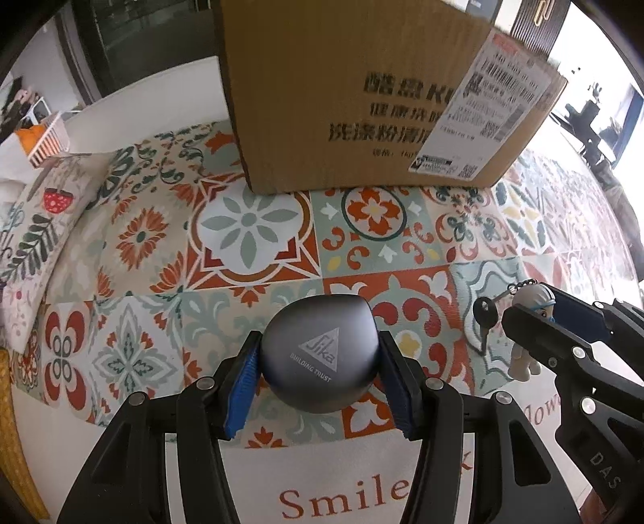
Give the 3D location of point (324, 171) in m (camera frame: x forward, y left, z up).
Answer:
(0.162, -0.004, 0.071)

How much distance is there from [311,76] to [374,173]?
0.091 m

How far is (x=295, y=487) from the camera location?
10.7 centimetres

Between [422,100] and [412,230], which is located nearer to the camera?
[422,100]

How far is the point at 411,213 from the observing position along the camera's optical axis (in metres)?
0.182

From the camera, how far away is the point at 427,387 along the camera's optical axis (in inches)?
2.95

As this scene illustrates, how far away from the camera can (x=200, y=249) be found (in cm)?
16.0

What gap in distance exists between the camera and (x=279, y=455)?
0.379 ft

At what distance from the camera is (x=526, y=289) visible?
95 mm

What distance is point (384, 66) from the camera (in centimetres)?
8.8

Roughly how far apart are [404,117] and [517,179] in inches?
9.08

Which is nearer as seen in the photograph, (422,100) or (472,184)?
(422,100)

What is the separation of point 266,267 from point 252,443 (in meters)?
0.112

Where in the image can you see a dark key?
[485,318]

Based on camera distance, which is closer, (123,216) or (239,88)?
(239,88)

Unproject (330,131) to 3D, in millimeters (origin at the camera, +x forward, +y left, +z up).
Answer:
(129, -7, 84)

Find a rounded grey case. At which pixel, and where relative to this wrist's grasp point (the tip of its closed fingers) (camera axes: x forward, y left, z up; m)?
(320, 354), offset (-0.032, -0.001, 0.001)

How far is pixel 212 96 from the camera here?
24.3cm

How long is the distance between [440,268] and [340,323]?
0.102m
